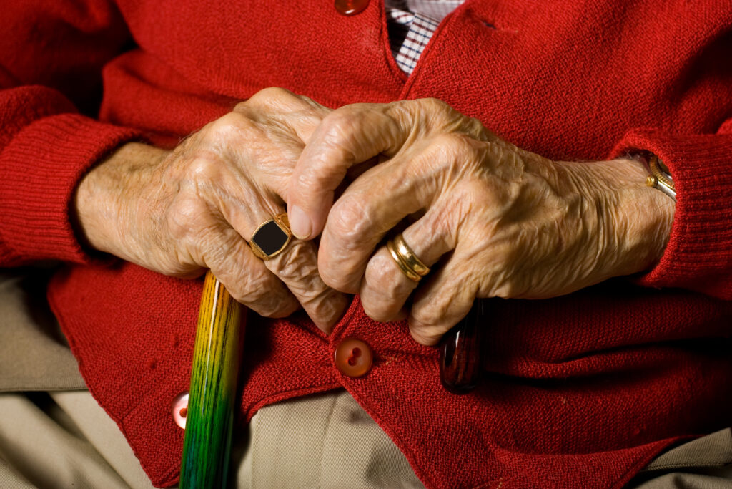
- Figure out the length of the gold wedding ring at pixel 407,258. Use a full sentence.
- The longest visible dimension of the gold wedding ring at pixel 407,258 is 2.1 cm.
